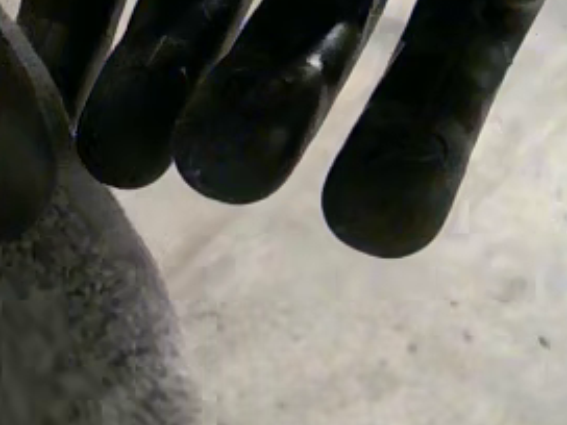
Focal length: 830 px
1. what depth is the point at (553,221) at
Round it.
about 0.71 m
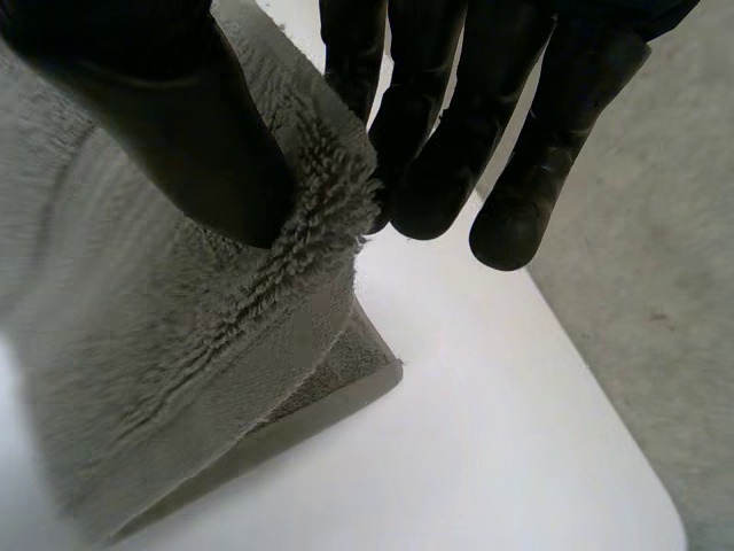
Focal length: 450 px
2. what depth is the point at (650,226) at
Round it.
about 0.53 m
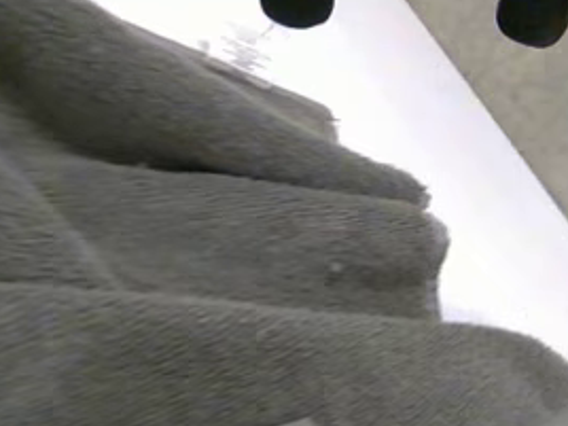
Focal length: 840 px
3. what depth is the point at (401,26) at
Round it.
about 0.81 m
